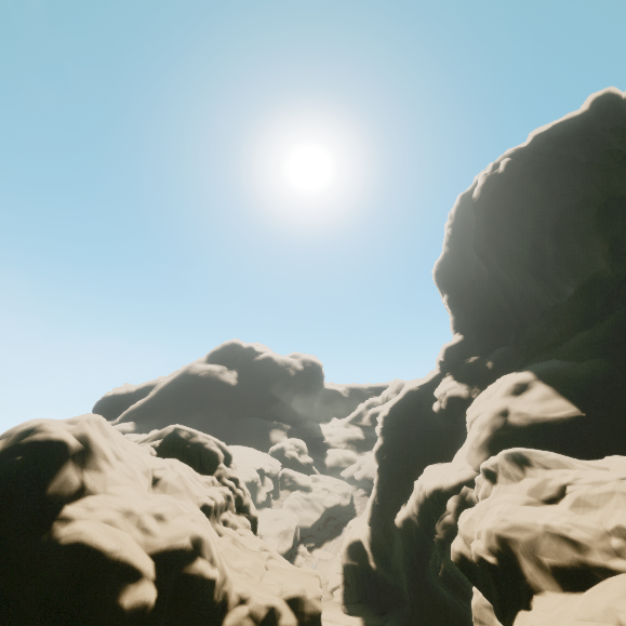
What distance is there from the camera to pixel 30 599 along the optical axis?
6.76 metres

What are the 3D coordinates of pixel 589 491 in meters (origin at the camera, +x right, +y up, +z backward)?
(9.31, -5.99, -11.56)

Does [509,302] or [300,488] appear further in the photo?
[300,488]

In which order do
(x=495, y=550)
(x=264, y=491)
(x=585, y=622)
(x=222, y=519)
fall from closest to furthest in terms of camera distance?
(x=585, y=622) < (x=495, y=550) < (x=222, y=519) < (x=264, y=491)

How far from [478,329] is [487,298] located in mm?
3514

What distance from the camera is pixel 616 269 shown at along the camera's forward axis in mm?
29478

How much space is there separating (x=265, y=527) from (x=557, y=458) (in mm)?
37165

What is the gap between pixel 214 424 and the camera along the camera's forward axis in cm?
7553

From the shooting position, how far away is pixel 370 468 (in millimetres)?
70738

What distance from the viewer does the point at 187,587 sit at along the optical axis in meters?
8.10

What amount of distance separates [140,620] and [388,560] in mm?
32930

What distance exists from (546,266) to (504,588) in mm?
30905

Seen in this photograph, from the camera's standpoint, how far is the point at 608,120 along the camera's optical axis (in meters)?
32.2

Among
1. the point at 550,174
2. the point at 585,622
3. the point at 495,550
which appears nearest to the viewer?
the point at 585,622

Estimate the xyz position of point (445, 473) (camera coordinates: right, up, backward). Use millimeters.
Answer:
(9801, -11734, -25499)

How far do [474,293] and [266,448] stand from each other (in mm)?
53271

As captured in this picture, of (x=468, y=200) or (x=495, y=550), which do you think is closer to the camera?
(x=495, y=550)

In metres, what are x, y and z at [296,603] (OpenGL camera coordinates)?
(-0.48, -8.91, -10.87)

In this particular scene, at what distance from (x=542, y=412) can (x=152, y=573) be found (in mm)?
22650

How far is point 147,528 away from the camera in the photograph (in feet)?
27.9

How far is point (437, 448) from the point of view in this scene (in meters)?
33.0

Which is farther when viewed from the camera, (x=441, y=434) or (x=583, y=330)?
(x=441, y=434)

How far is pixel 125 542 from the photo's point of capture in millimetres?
7647
